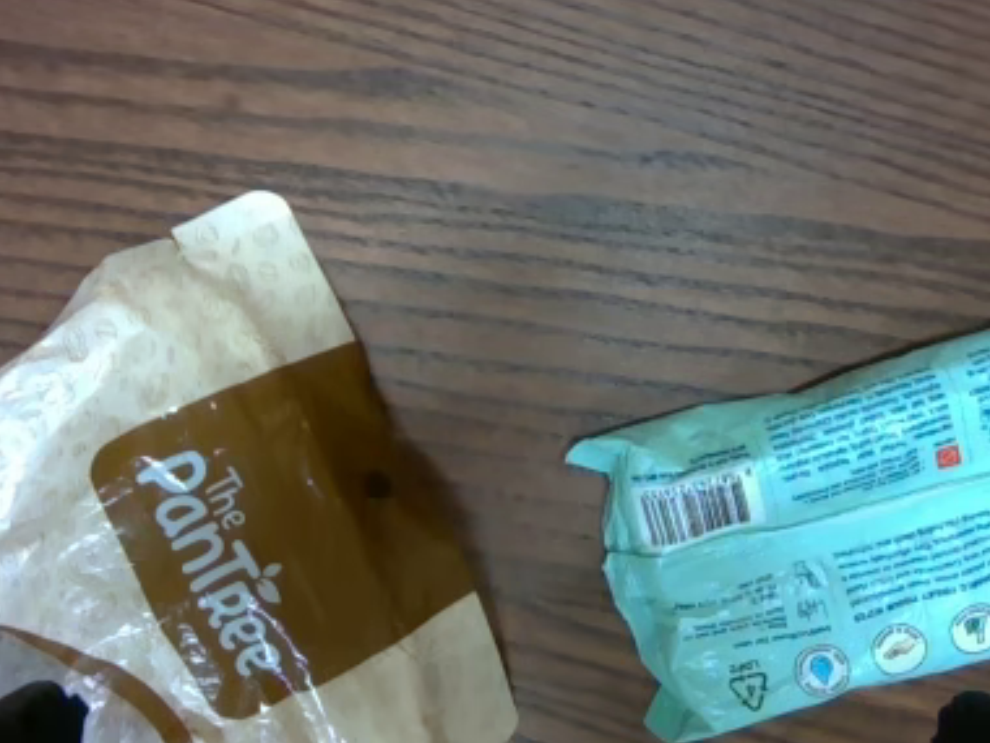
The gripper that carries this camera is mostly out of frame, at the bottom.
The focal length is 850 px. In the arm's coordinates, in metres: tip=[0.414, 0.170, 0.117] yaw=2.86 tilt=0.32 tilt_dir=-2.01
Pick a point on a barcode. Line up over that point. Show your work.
Barcode: pixel (696, 507)
Where the gripper would land: (507, 505)
Offset right in the picture ≈ 0.043 m
Offset up in the picture ≈ 0.004 m
Picture right, in the arm's axes = (cos(yaw), sin(yaw)) = (cos(2.86), sin(2.86)) = (-0.961, 0.278)
Picture up, in the arm's axes = (-sin(yaw), cos(yaw)) = (-0.278, -0.961)
Move = offset right · picture right + offset up · picture up = 0.043 · (-0.961, 0.278) + 0.004 · (-0.278, -0.961) = (-0.042, 0.008) m
Target = tip + move = (0.414, 0.170) + (-0.042, 0.008) = (0.372, 0.178) m
Length of the move = √((-0.042)² + 0.008²) = 0.043 m
Lined up before moving (within 0.02 m)? 0.043 ≥ 0.02, so no
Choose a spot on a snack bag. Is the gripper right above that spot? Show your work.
Snack bag: pixel (152, 533)
Where the gripper would land: (507, 505)
Offset right in the picture ≈ -0.077 m
Offset up in the picture ≈ 0.002 m
Picture right, in the arm's axes = (cos(yaw), sin(yaw)) = (cos(2.86), sin(2.86)) = (-0.961, 0.278)
Picture up, in the arm's axes = (-sin(yaw), cos(yaw)) = (-0.278, -0.961)
Move = offset right · picture right + offset up · picture up = -0.077 · (-0.961, 0.278) + 0.002 · (-0.278, -0.961) = (0.073, -0.023) m
Target = tip + move = (0.414, 0.170) + (0.073, -0.023) = (0.487, 0.147) m
Length of the move = √(0.073² + (-0.023)²) = 0.077 m
Lined up (within 0.02 m)? 0.077 ≥ 0.02, so no
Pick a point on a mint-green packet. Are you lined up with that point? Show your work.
Mint-green packet: pixel (881, 525)
Where the gripper would land: (507, 505)
Offset right in the picture ≈ 0.085 m
Offset up in the picture ≈ 0.001 m
Picture right, in the arm's axes = (cos(yaw), sin(yaw)) = (cos(2.86), sin(2.86)) = (-0.961, 0.278)
Picture up, in the arm's axes = (-sin(yaw), cos(yaw)) = (-0.278, -0.961)
Move = offset right · picture right + offset up · picture up = 0.085 · (-0.961, 0.278) + 0.001 · (-0.278, -0.961) = (-0.082, 0.023) m
Target = tip + move = (0.414, 0.170) + (-0.082, 0.023) = (0.332, 0.193) m
Length of the move = √((-0.082)² + 0.023²) = 0.085 m
Lined up (within 0.02 m)? 0.085 ≥ 0.02, so no
